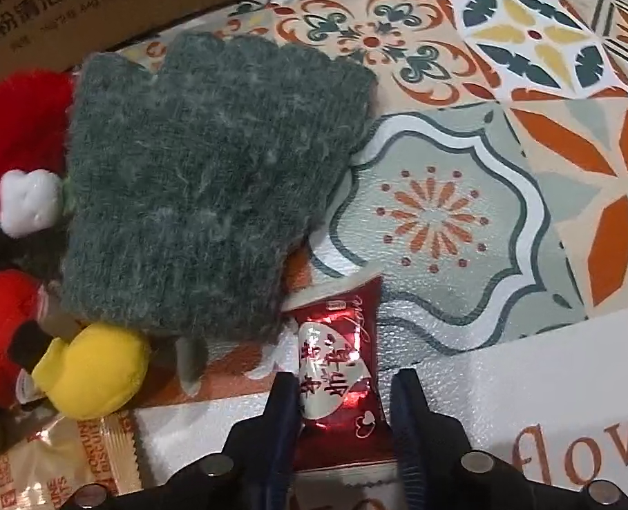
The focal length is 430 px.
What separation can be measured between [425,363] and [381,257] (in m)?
0.039

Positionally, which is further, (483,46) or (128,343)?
(483,46)

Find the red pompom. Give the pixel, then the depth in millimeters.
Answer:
(6, 129), 128 millimeters

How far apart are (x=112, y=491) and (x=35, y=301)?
0.211 feet

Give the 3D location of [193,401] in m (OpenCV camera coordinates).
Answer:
(-0.041, 0.048, 0.132)

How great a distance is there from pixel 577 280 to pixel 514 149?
0.060m

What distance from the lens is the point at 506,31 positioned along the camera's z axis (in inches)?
7.43

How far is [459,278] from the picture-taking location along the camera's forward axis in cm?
13.9

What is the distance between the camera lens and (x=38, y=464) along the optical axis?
0.101 m

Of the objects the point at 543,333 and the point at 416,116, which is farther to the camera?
the point at 416,116

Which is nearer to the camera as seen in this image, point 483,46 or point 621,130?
point 621,130

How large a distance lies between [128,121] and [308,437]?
4.03 inches

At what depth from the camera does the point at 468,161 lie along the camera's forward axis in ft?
0.515

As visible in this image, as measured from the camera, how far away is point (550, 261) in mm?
137

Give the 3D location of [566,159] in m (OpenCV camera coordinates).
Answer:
(0.105, -0.042, 0.153)

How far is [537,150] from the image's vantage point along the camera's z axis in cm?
15.6

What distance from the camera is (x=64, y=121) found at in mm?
135

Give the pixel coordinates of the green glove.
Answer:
[206,199]

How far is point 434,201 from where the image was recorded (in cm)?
15.1

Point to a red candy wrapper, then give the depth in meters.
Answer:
[338,377], 0.115 meters
